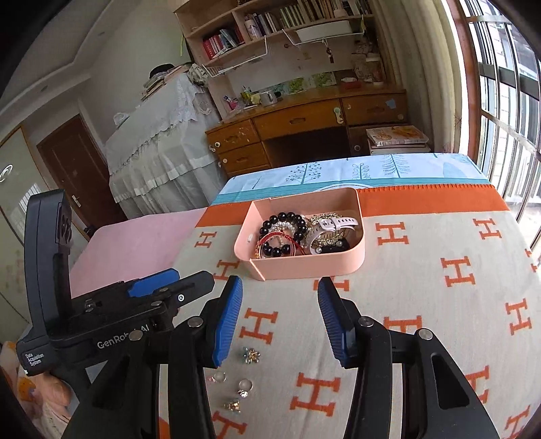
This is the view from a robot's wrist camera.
Q1. between the spot at pixel <407, 135> and the spot at pixel <160, 378> which is further from camera
A1. spot at pixel <407, 135>

Q2. Identify whichever of the spot at pixel <234, 273> and the spot at pixel <417, 307> lies farther from the camera.
A2. spot at pixel <234, 273>

Q3. Give me the depth of the spot at pixel <431, 286>. (Unit: m)
A3. 0.194

Q4. The spot at pixel <275, 283> and the spot at pixel <140, 293>: which is further from the camera?
A4. spot at pixel <275, 283>

Q5. Next, the distance between the spot at pixel <431, 286> and the spot at pixel <140, 293>. (Unit: m)
A5. 0.321

